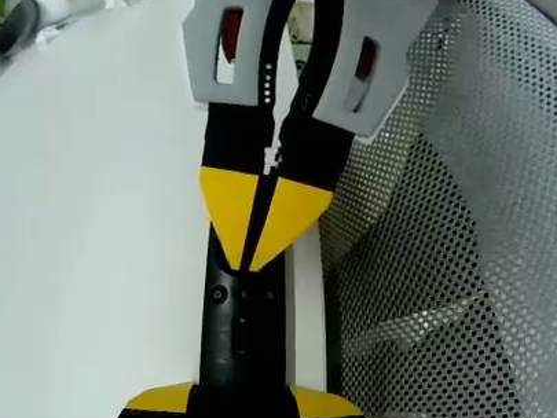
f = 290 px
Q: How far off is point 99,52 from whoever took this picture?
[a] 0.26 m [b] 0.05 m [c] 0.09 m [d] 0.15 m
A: [a]
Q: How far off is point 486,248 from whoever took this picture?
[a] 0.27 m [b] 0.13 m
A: [b]
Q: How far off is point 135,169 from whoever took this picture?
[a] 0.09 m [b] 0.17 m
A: [b]
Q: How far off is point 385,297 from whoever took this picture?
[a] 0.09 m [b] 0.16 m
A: [b]
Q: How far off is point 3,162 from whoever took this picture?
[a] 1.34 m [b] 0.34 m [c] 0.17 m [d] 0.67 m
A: [c]
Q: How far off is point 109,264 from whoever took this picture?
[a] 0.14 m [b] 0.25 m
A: [a]
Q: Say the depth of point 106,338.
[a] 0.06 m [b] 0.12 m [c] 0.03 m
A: [b]
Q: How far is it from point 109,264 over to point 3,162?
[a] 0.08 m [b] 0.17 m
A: [b]
